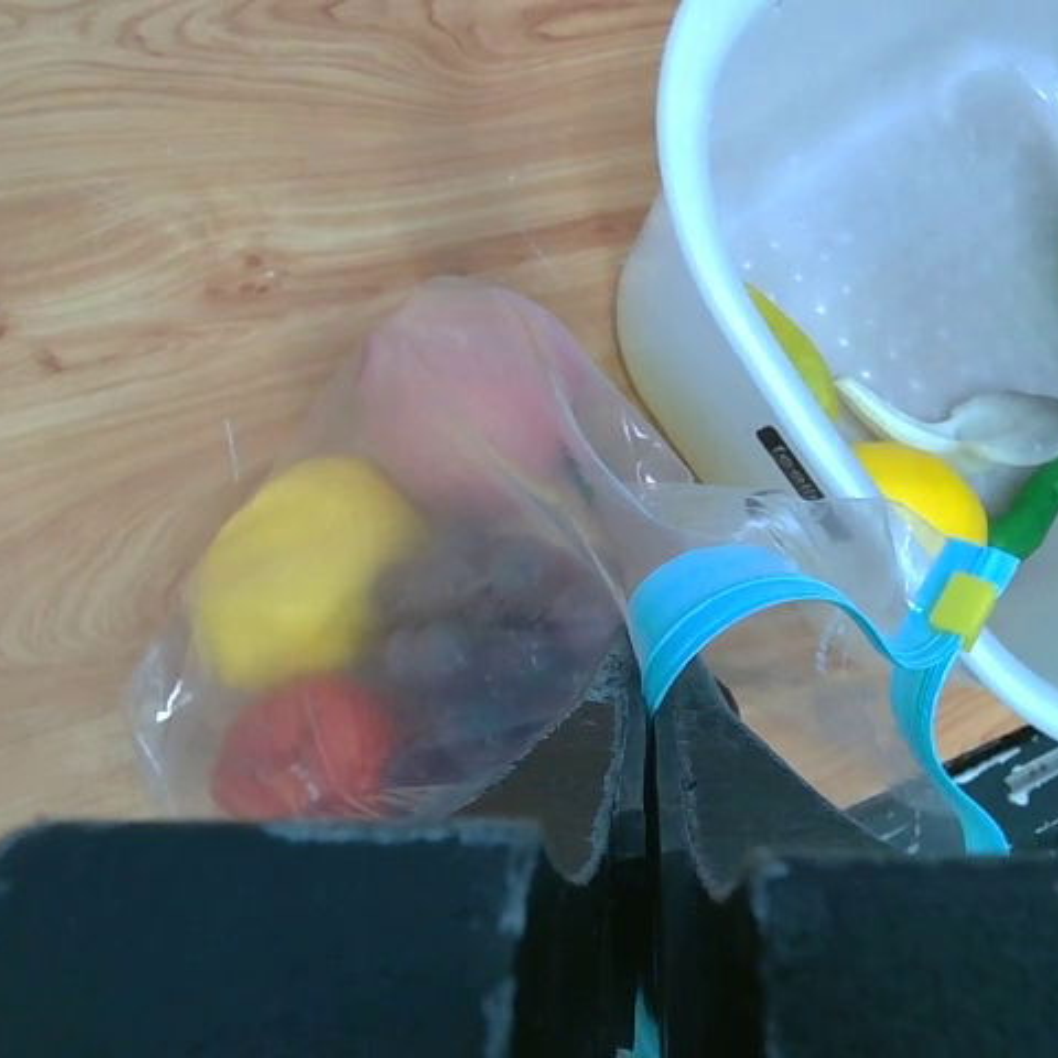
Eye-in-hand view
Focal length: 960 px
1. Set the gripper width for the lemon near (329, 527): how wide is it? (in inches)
About 3.2 inches
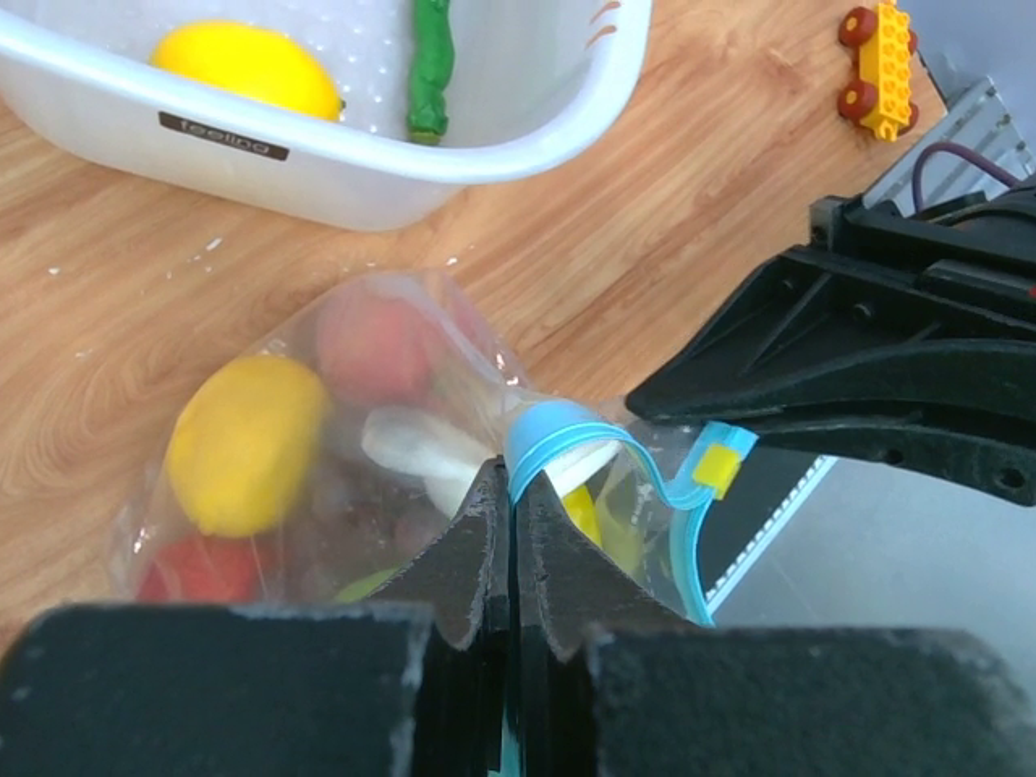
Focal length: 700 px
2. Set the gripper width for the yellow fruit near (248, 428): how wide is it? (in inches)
About 2.3 inches
